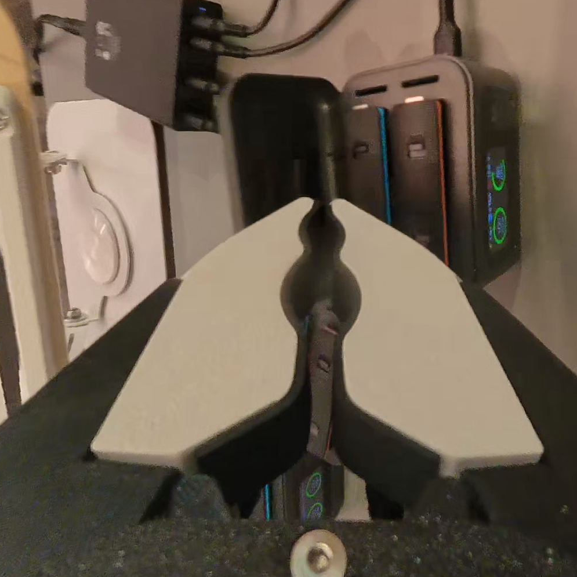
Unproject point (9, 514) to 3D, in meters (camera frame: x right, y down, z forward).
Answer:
(-0.033, 0.026, 0.063)

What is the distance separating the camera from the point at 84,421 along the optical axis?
0.072 metres

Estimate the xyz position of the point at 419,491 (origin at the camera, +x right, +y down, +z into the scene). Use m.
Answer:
(0.020, 0.029, 0.070)

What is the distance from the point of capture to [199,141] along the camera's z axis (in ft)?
0.942

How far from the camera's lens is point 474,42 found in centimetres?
16.1

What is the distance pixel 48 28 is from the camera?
38.2 cm

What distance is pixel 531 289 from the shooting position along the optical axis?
17.4 centimetres

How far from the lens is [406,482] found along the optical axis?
71mm

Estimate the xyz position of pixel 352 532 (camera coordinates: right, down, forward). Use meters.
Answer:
(0.008, 0.026, 0.054)

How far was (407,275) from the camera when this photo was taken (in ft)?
0.314

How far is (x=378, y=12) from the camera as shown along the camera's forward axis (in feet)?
0.603

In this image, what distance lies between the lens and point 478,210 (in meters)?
0.134
